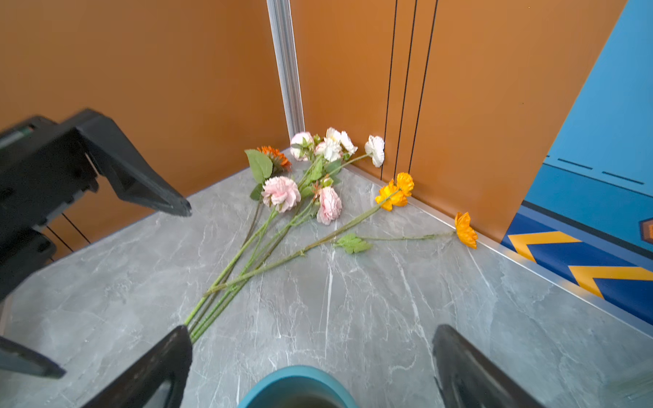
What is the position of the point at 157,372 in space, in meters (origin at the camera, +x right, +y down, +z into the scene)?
(-0.052, 0.048, 0.073)

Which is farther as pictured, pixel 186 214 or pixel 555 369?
pixel 555 369

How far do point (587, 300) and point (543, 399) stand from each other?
16.9cm

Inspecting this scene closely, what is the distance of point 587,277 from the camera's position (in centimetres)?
40.1

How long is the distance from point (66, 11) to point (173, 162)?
12.34 inches

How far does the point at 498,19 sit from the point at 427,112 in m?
0.154

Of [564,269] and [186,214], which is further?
[564,269]

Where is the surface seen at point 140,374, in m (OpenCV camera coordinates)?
(-0.053, 0.046, 0.068)

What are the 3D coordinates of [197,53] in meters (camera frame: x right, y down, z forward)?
(-0.304, -0.331, 0.547)

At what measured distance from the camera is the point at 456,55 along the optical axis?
390 millimetres

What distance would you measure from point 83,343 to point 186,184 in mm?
395

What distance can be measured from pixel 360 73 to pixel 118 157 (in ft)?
1.659

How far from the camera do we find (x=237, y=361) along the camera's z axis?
1.095 ft

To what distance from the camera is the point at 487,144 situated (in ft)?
1.371

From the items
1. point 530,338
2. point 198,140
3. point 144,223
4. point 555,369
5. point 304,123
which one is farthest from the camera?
point 304,123

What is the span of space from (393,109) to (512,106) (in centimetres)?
20.8

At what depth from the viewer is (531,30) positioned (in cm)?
31.7

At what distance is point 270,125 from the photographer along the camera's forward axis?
29.77 inches

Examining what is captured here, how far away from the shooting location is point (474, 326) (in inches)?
13.92

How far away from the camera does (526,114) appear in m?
0.362

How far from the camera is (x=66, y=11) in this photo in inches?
15.41

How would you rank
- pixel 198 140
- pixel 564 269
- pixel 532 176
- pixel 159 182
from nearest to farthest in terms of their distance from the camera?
pixel 159 182
pixel 532 176
pixel 564 269
pixel 198 140

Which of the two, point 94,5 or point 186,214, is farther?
point 94,5
